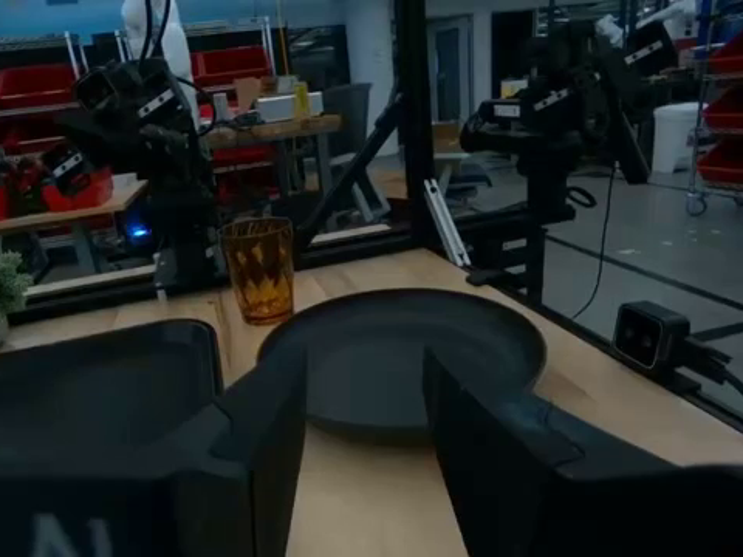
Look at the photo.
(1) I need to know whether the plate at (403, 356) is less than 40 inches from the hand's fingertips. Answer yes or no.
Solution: yes
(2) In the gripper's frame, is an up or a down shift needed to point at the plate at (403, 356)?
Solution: down
